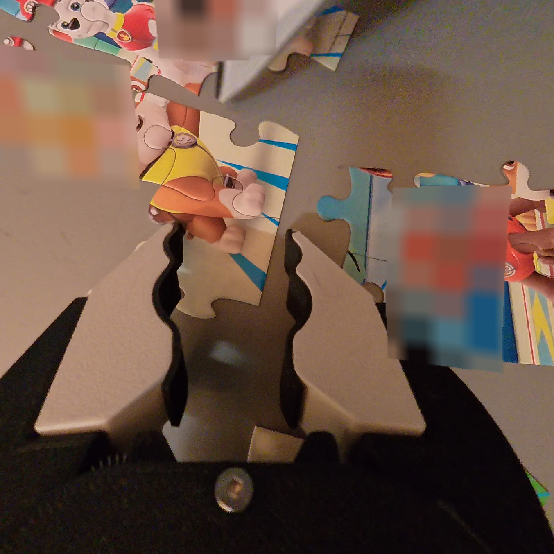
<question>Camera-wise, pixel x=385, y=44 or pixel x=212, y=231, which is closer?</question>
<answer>Pixel x=212, y=231 is closer.</answer>
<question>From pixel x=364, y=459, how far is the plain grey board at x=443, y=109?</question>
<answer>Around 7.3 inches.</answer>
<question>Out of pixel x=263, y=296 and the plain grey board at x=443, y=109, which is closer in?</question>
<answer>The nearer one is pixel x=263, y=296.</answer>
